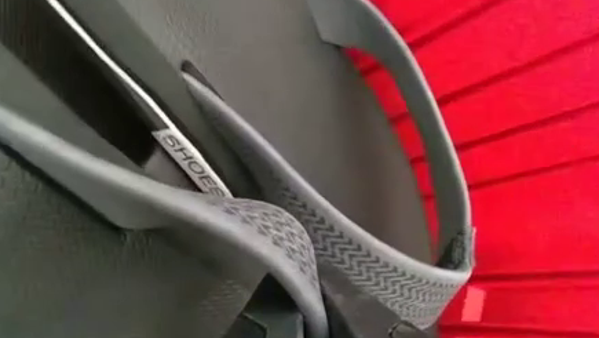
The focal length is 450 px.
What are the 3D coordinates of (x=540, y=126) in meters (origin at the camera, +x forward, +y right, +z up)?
(0.202, 0.104, 0.018)

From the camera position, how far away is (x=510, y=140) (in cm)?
21.3

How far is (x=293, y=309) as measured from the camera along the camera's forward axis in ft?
0.252

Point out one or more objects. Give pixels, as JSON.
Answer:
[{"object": "flip-flop", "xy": [237, 224]}]

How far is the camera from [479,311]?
245mm

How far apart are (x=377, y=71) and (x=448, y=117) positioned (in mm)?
40

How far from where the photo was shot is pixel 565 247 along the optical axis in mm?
222

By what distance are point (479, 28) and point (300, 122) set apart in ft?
0.259

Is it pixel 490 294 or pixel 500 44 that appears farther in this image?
pixel 490 294

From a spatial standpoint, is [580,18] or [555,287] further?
[555,287]

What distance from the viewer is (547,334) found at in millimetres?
216

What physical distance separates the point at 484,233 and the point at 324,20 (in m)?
0.144

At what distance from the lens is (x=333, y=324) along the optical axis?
0.259 ft

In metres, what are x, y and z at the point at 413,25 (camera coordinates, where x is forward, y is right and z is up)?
(0.194, 0.047, 0.059)

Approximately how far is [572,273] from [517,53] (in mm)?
113

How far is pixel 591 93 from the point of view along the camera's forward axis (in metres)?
0.184

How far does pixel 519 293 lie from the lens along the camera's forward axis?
236 mm
